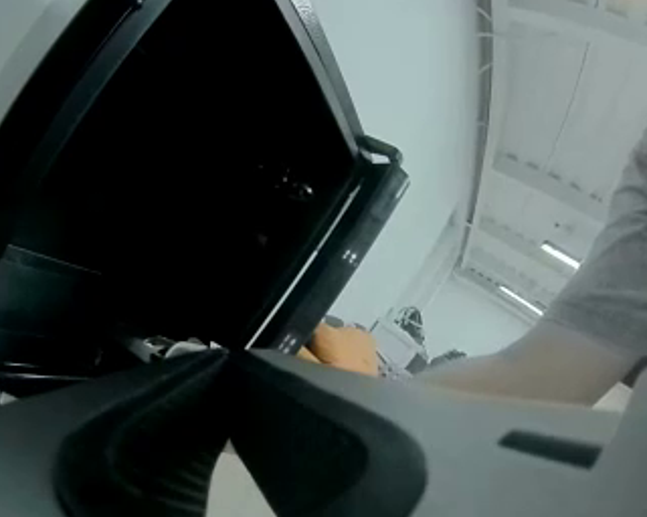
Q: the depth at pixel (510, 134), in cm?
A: 281.2 cm
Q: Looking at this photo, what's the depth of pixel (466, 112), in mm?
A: 2134 mm
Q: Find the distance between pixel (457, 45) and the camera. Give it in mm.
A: 1488 mm
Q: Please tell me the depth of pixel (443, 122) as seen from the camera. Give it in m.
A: 1.792 m
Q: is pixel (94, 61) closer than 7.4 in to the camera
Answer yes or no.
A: Yes
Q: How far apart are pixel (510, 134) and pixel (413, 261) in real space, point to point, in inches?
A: 62.6 in
